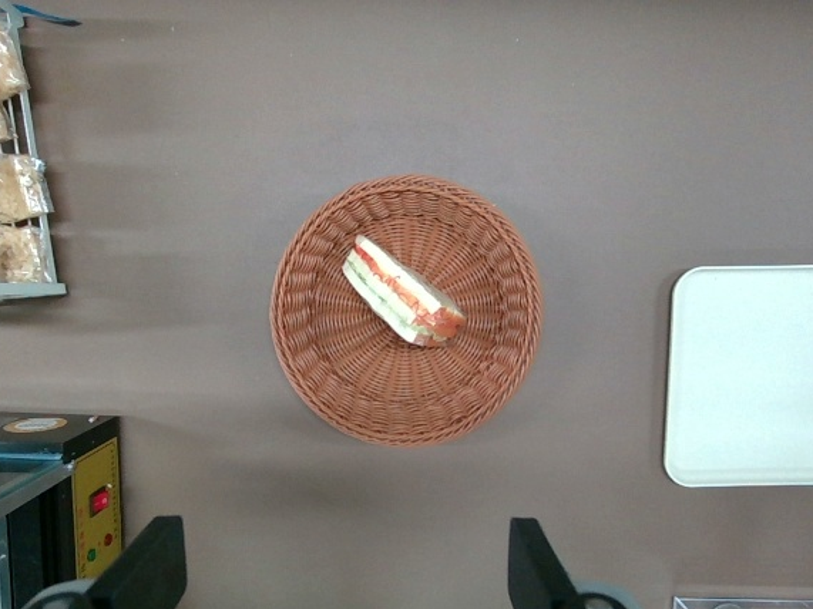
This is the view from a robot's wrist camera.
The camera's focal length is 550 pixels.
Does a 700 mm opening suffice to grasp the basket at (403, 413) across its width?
Yes
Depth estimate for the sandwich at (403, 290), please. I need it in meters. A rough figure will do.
0.54 m
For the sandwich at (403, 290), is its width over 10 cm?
No
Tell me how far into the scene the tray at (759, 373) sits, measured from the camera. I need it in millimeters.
656 mm
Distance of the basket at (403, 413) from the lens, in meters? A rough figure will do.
0.64 m
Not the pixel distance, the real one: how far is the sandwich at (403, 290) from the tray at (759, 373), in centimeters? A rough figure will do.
45 cm
